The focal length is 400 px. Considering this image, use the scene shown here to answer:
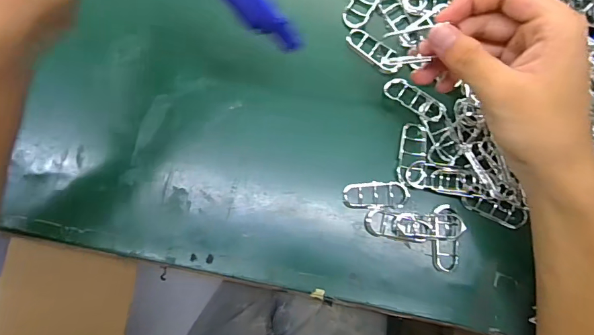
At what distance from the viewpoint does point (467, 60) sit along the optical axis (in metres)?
0.237

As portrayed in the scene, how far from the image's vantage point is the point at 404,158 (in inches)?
13.15

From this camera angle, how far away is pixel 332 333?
0.476 m

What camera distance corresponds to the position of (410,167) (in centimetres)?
33.3

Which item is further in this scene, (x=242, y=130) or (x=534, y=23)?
(x=242, y=130)

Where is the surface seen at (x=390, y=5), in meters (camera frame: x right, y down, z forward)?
(0.083, -0.144, 0.357)

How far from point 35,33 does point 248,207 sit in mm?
187

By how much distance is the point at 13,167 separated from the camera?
1.093 feet

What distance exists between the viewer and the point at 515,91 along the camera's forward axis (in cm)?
23.0

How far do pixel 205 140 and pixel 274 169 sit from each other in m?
0.063

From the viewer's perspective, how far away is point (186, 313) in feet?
2.143

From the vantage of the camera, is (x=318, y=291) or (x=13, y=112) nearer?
(x=13, y=112)

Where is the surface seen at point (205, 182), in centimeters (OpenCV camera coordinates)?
(-7.7, 1.3, 33.6)

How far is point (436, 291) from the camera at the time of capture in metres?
0.322

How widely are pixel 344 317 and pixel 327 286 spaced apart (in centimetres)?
17.8

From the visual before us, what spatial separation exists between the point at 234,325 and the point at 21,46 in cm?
40.0

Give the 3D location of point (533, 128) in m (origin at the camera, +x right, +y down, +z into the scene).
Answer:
(0.136, -0.022, 0.230)

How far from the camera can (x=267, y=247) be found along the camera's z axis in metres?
0.327

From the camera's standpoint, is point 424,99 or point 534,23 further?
point 424,99

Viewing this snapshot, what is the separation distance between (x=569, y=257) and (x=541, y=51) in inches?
5.11

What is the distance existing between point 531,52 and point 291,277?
22.9 cm
